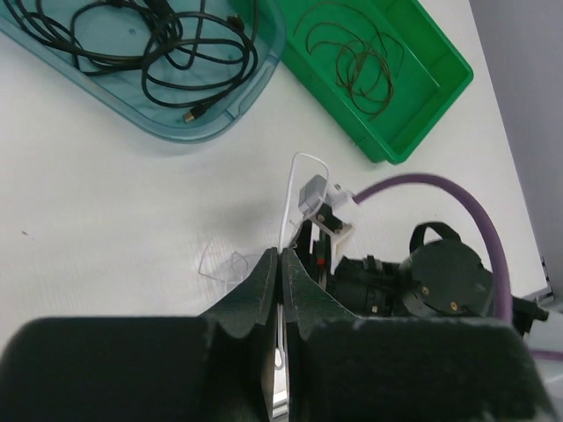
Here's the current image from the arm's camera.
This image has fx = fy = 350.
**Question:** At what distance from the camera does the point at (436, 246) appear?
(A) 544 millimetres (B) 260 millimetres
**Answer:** (B)

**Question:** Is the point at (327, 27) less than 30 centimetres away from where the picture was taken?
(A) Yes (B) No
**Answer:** (B)

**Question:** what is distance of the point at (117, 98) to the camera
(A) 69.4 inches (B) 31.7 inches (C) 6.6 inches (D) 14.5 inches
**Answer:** (D)

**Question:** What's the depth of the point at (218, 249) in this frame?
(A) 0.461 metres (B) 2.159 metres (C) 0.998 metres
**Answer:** (A)

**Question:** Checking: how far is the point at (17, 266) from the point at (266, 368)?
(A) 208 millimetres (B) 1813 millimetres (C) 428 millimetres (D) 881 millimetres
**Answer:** (C)

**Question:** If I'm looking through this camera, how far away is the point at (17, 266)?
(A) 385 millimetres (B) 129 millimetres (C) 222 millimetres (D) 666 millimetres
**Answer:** (A)

